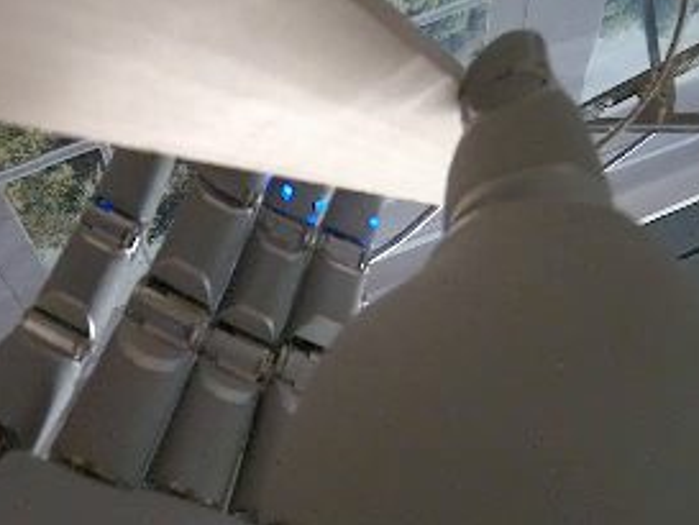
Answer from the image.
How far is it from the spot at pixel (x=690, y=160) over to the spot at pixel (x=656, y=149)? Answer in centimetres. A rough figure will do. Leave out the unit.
8
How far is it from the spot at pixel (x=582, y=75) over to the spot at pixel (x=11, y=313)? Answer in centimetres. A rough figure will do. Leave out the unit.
78
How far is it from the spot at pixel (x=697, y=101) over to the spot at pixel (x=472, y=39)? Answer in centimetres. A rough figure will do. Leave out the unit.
41
